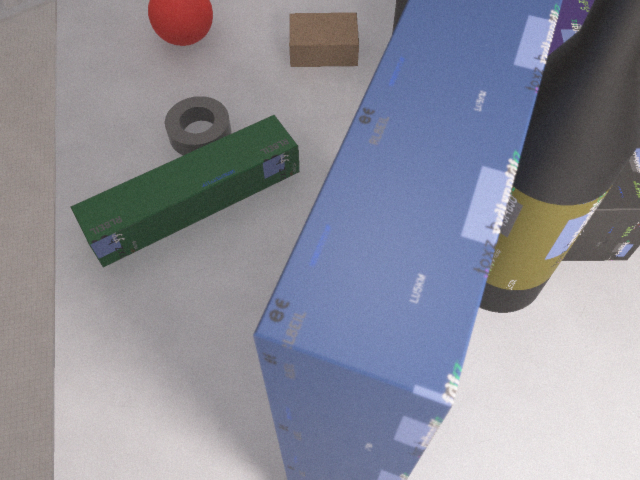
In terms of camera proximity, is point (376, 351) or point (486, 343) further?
point (486, 343)

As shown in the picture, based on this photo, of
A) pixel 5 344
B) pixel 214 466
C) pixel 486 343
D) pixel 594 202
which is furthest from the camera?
pixel 5 344

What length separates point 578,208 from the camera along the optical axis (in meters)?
0.371

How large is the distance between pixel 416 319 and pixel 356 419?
4.7 cm

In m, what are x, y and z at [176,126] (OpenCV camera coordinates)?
(-0.130, -0.103, 0.570)

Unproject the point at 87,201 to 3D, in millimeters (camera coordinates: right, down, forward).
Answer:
(-186, -31, 505)

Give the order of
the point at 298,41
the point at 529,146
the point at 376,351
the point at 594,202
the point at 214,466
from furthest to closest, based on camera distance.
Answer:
the point at 298,41
the point at 214,466
the point at 594,202
the point at 529,146
the point at 376,351

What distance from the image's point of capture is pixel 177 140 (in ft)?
1.842

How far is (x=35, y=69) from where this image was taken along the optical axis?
5.597ft

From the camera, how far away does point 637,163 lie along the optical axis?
18.70 inches

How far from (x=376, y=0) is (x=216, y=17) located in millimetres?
175

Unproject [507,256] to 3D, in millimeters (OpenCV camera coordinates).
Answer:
(127, 11, 426)

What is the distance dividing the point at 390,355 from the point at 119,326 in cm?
37.2

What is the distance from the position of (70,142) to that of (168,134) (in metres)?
0.097

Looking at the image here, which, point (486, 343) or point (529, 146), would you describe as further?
point (486, 343)

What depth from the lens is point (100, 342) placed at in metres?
0.483

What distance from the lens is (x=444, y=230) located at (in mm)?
182

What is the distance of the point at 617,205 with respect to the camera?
1.494 feet

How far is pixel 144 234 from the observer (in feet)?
1.679

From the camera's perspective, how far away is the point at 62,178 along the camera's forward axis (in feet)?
1.848

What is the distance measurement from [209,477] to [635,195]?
0.364m

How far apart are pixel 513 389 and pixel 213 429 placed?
22.0 cm

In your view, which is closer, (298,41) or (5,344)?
(298,41)
